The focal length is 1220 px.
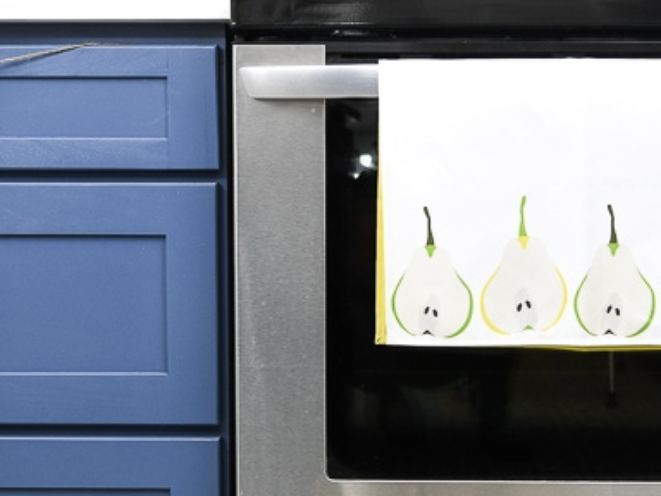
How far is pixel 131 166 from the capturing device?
1.25 metres

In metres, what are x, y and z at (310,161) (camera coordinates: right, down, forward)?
(-0.02, -0.08, 1.19)

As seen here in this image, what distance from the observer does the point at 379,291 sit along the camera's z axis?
1155 millimetres

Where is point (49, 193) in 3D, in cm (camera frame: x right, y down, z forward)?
(-28, -5, 125)

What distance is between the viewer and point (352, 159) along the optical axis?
1.20 m

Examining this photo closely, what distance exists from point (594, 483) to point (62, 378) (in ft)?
1.81

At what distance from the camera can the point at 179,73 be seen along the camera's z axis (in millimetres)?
1239

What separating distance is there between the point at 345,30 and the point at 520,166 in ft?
0.72

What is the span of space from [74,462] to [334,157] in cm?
42

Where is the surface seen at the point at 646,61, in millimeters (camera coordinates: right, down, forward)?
(298, -176, 1143)

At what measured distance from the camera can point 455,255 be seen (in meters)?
1.14

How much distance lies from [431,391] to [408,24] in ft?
1.18

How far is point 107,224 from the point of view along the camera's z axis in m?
1.25

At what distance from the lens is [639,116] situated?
1129 mm

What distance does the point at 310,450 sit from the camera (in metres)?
1.21

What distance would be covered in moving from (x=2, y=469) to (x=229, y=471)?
0.76ft

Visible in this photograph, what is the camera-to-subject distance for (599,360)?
3.89 ft

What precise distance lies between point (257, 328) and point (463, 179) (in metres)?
0.25
